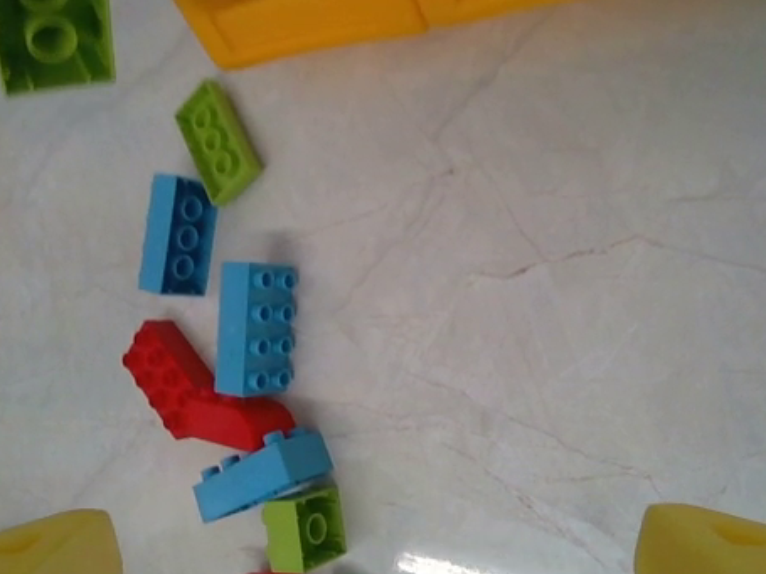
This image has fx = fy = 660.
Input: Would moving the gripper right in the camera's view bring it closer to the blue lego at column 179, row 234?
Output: no
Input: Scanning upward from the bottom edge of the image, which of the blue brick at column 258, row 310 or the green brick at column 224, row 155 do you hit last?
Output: the green brick
